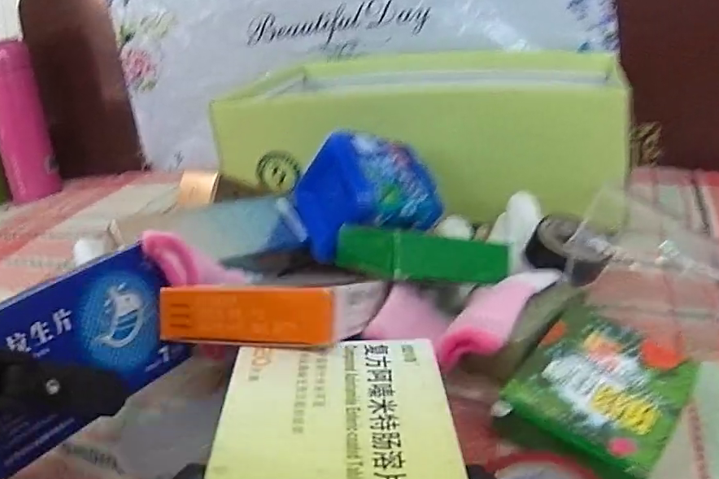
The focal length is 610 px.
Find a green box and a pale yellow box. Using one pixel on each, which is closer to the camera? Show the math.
Green box: pixel (424, 256), depth ≈ 26.5 cm
Pale yellow box: pixel (329, 476), depth ≈ 12.5 cm
Depths: 12.5 < 26.5
Answer: pale yellow box
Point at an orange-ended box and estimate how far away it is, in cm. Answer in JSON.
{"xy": [247, 313], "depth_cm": 19.8}
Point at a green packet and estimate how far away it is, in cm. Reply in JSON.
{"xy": [598, 408], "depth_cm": 19.4}
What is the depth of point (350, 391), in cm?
15.3
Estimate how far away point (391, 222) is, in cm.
30.9
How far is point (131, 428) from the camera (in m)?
0.253
